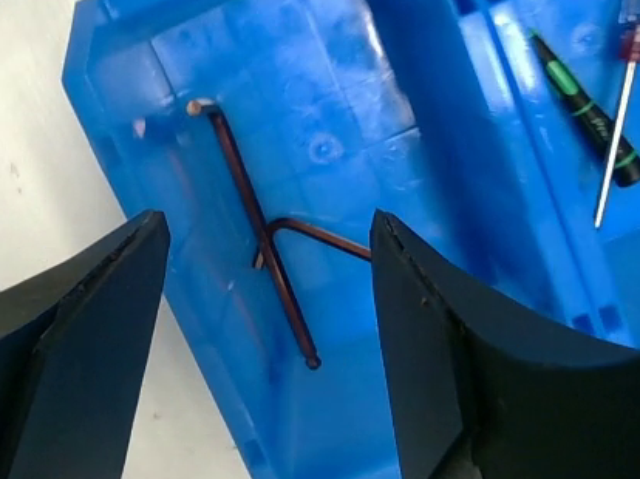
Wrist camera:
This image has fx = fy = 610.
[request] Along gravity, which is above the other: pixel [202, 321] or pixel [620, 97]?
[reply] pixel [202, 321]
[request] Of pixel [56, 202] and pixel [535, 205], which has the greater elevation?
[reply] pixel [535, 205]
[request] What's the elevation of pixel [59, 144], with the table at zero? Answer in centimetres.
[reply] 0.0
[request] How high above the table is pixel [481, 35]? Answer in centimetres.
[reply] 11.1
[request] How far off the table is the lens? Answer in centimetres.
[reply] 33.3
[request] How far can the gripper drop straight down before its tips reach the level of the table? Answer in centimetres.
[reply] 18.8
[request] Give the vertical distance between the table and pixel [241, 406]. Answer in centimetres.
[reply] 11.1
